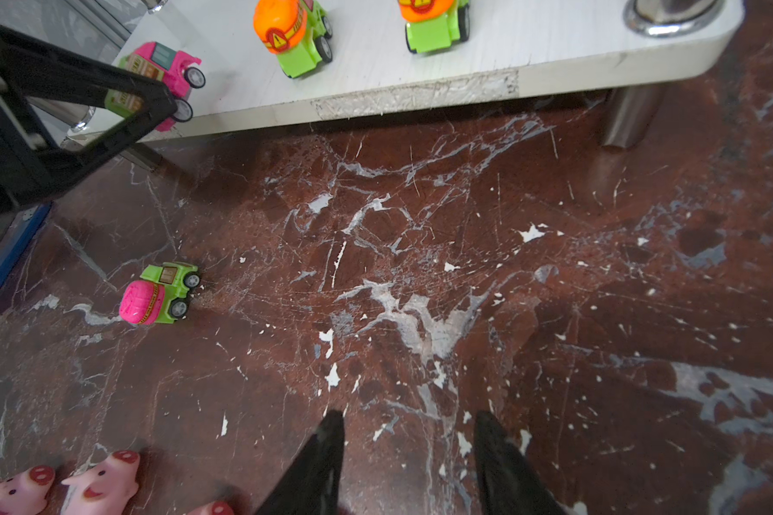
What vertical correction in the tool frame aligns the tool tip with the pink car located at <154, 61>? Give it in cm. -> up: 10.6
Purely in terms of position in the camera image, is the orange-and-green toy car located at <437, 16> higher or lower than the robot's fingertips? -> higher
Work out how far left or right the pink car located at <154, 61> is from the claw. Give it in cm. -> left: 14.1
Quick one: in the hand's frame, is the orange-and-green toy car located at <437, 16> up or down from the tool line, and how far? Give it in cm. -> up: 11.8
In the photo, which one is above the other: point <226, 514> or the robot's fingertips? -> the robot's fingertips
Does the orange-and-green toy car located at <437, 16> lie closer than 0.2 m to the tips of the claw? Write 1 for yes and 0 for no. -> 1
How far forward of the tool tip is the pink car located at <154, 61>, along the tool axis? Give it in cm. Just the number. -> 13.7
